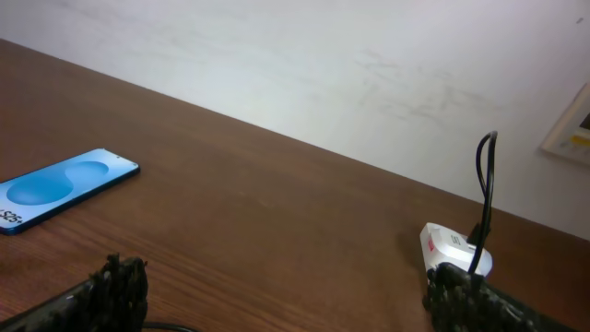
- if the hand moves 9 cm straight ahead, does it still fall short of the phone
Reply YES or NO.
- YES.
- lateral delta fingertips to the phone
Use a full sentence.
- The lateral move that lines the hand up with the phone is 26.6 cm to the left.
